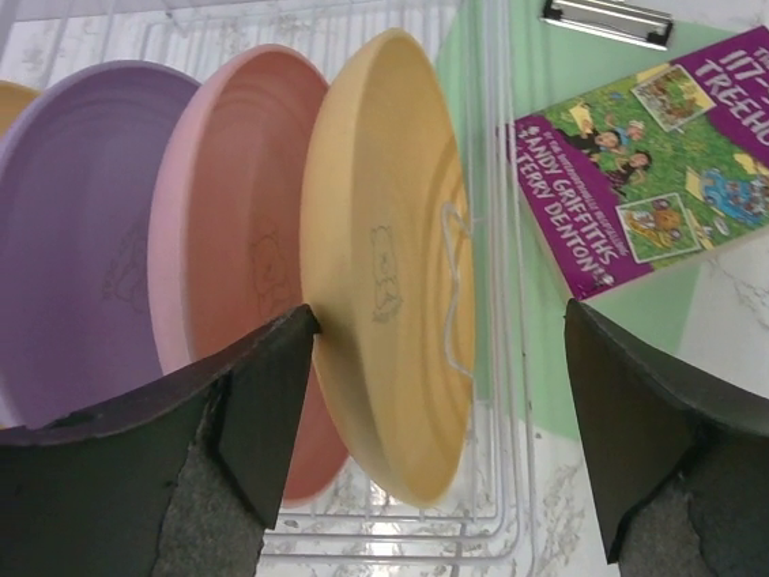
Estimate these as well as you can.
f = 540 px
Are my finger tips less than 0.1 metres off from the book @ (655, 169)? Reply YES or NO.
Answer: NO
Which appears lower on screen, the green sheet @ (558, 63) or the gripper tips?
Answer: the gripper tips
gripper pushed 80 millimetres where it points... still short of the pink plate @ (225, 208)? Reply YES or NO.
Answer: NO
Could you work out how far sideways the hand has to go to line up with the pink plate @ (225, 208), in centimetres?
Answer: left by 7.7 centimetres
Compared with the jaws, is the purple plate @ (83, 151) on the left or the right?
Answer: left
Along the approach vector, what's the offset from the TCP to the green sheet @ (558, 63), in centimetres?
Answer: 27.4 centimetres
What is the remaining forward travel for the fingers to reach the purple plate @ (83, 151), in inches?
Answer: 3.4 inches
